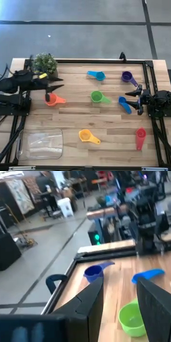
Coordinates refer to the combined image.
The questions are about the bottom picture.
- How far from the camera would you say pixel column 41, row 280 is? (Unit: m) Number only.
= 2.61
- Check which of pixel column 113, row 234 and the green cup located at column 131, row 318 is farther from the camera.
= pixel column 113, row 234
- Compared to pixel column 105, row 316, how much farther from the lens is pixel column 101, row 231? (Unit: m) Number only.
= 1.58
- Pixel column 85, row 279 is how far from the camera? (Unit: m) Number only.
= 0.67
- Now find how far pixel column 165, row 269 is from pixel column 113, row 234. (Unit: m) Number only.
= 2.17
